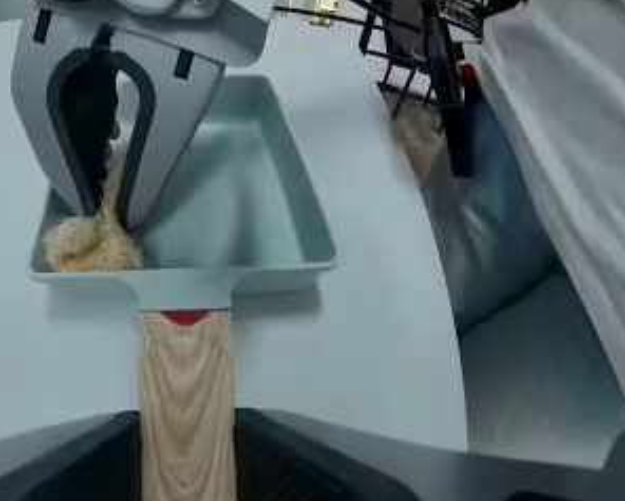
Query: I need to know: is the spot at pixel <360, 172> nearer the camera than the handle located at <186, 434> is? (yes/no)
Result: No
